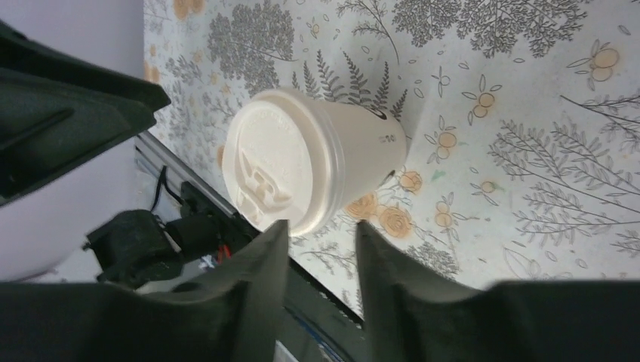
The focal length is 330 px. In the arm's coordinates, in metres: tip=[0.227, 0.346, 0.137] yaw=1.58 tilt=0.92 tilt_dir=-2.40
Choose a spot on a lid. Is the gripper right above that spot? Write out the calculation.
Lid: pixel (267, 173)
Spot straight below the gripper: (440, 176)
Error right in the picture ≈ -0.054 m
Error up in the picture ≈ 0.013 m
Picture right, in the arm's axes = (cos(yaw), sin(yaw)) = (cos(1.58), sin(1.58)) = (-0.009, 1.000)
Picture up, in the arm's axes = (-sin(yaw), cos(yaw)) = (-1.000, -0.009)
Move = error right × picture right + error up × picture up = -0.054 × (-0.009, 1.000) + 0.013 × (-1.000, -0.009) = (-0.013, -0.054) m
New position = tip + move = (0.227, 0.346) + (-0.013, -0.054) = (0.214, 0.292) m
Length of the move = √((-0.013)² + (-0.054)²) = 0.056 m
Lined up (within 0.02 m)? 0.056 ≥ 0.02, so no
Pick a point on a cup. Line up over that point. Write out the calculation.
Cup: pixel (314, 151)
Spot straight below the gripper: (440, 176)
Error right in the picture ≈ -0.018 m
Error up in the picture ≈ 0.030 m
Picture right, in the arm's axes = (cos(yaw), sin(yaw)) = (cos(1.58), sin(1.58)) = (-0.009, 1.000)
Picture up, in the arm's axes = (-sin(yaw), cos(yaw)) = (-1.000, -0.009)
Move = error right × picture right + error up × picture up = -0.018 × (-0.009, 1.000) + 0.030 × (-1.000, -0.009) = (-0.030, -0.018) m
New position = tip + move = (0.227, 0.346) + (-0.030, -0.018) = (0.197, 0.328) m
Length of the move = √((-0.030)² + (-0.018)²) = 0.035 m
Lined up before the move (within 0.02 m)? 0.035 ≥ 0.02, so no
